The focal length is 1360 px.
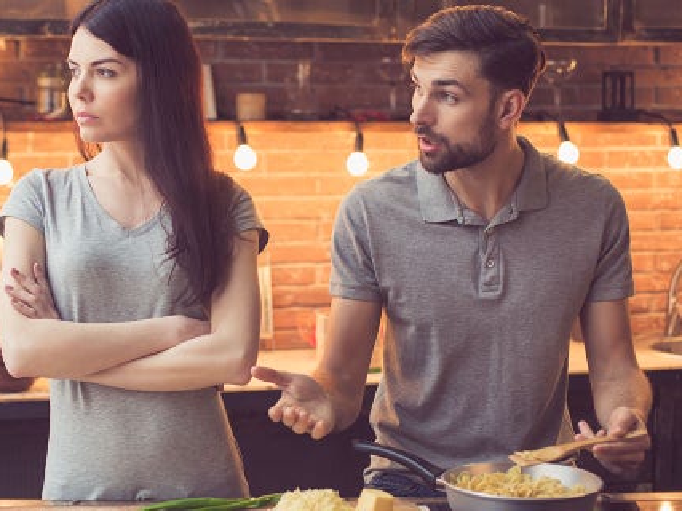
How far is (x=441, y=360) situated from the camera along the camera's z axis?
2441 mm

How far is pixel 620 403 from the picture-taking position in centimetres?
250

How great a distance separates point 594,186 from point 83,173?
949 millimetres

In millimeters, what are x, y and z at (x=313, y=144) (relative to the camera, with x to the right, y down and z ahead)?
(-88, -359, 4391)

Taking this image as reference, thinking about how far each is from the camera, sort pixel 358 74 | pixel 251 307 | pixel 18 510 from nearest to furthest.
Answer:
pixel 18 510 → pixel 251 307 → pixel 358 74

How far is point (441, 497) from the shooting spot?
2174mm

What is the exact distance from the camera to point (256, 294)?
7.89 ft

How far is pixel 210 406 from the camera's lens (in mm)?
2357

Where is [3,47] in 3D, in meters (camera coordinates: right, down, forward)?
(-1.03, -0.64, 4.11)

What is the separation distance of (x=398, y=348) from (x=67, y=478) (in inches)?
25.3

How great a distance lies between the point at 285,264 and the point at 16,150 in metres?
0.93

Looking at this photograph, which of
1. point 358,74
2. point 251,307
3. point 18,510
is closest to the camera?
point 18,510

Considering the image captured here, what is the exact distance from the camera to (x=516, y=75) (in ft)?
8.27

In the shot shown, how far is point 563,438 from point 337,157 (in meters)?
2.06

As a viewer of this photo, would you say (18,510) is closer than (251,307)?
Yes

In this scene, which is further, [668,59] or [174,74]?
[668,59]

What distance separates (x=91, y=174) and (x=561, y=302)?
0.88 m

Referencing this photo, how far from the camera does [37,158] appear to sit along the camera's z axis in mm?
4141

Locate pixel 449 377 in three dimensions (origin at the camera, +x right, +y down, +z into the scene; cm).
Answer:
(19, 22, 245)

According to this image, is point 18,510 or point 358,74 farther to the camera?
point 358,74

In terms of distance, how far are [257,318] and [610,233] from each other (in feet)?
2.22

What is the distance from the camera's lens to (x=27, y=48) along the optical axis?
4132mm

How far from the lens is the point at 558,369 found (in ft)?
8.18
